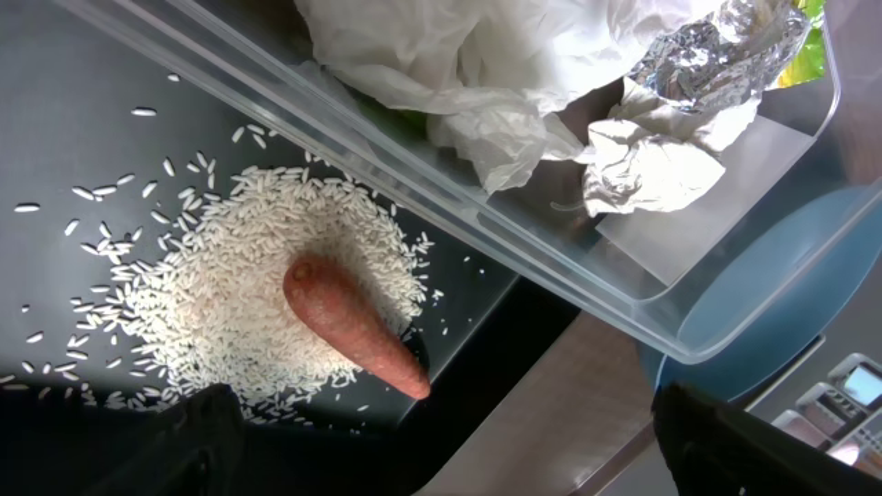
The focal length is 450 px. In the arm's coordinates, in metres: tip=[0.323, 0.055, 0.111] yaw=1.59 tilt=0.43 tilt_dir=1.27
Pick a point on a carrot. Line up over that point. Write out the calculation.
Carrot: pixel (328, 303)
Where the gripper would land: (329, 182)
Error right in the picture ~ -0.011 m
Error up in the picture ~ -0.039 m
Picture right, in the arm's axes = (cos(yaw), sin(yaw)) = (cos(1.59), sin(1.59)) = (-0.019, 1.000)
Picture up, in the arm's axes = (-sin(yaw), cos(yaw)) = (-1.000, -0.019)
Move = error right * picture right + error up * picture up = -0.011 * (-0.019, 1.000) + (-0.039) * (-1.000, -0.019) = (0.039, -0.010) m
New position = tip + move = (0.323, 0.055) + (0.039, -0.010) = (0.362, 0.045) m
Length of the move = sqrt(0.039**2 + (-0.010)**2) = 0.040 m
Lined up to begin with (within 0.02 m)? 0.040 >= 0.02, so no
